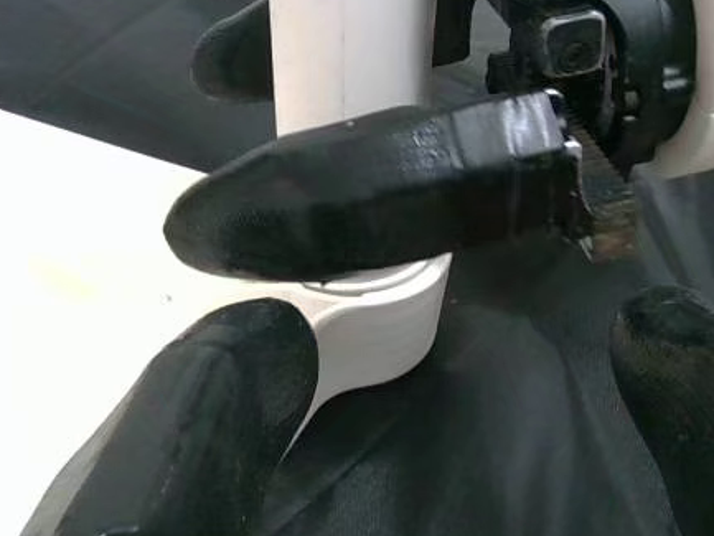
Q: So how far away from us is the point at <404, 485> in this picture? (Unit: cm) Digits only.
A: 17.7
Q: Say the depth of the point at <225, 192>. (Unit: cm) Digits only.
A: 10.2
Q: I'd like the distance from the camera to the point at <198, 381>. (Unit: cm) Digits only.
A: 7.0
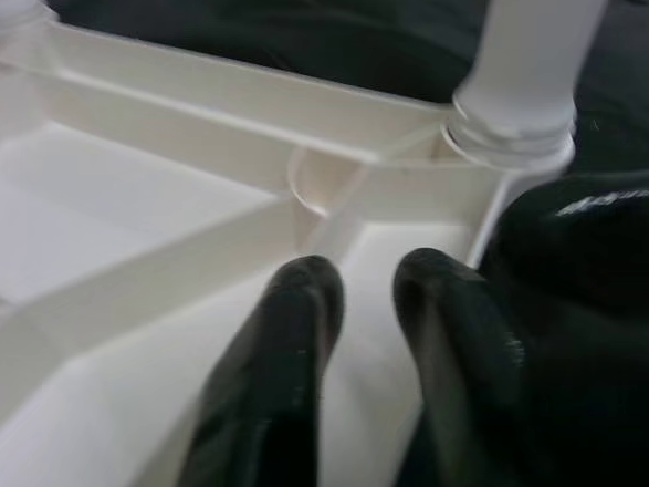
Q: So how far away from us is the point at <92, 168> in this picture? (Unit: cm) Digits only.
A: 23.3
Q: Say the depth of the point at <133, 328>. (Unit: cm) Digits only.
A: 15.9
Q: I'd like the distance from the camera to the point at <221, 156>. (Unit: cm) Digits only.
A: 22.0
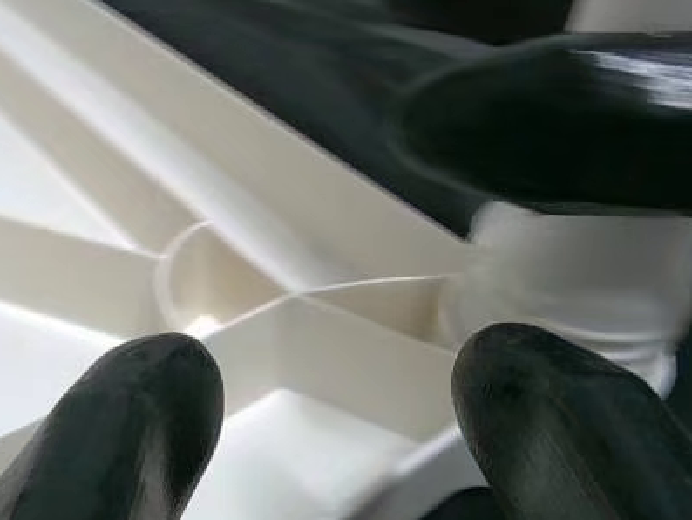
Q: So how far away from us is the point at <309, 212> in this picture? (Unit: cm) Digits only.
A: 20.8
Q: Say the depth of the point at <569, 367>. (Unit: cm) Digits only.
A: 8.0
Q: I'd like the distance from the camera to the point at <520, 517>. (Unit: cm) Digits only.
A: 7.9
